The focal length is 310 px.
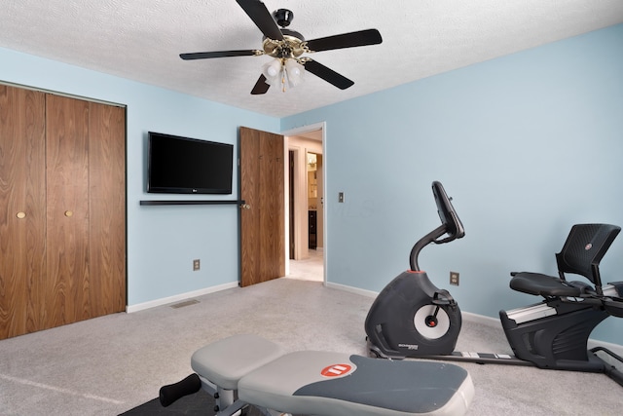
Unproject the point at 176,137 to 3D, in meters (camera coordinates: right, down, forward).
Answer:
(-1.49, -0.78, 3.38)

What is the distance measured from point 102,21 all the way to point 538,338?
3.64 meters

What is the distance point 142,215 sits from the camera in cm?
326

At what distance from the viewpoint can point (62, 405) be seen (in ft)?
5.46

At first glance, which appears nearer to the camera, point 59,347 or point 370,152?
point 59,347

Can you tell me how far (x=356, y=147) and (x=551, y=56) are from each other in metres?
1.96

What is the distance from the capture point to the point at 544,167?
250cm

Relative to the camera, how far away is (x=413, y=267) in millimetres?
2213

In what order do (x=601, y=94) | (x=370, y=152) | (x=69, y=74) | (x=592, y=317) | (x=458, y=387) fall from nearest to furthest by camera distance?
(x=458, y=387) → (x=592, y=317) → (x=601, y=94) → (x=69, y=74) → (x=370, y=152)

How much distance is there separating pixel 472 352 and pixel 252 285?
2721mm

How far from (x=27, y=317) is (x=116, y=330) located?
72cm

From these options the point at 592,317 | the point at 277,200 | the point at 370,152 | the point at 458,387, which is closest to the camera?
the point at 458,387

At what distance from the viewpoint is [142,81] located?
3.19m

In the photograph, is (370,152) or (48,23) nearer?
(48,23)

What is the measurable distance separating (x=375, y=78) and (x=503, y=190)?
5.40 feet

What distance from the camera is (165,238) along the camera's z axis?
343cm

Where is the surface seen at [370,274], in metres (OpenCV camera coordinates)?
(0.70, 0.79, 3.64)

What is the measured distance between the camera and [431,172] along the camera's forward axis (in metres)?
3.15

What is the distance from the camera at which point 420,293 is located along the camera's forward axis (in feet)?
6.88

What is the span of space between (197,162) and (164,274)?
1.32 metres

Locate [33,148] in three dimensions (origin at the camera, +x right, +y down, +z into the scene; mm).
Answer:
(-2375, -507, 2607)

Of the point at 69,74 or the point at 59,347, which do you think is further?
the point at 69,74

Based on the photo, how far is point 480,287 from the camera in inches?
112
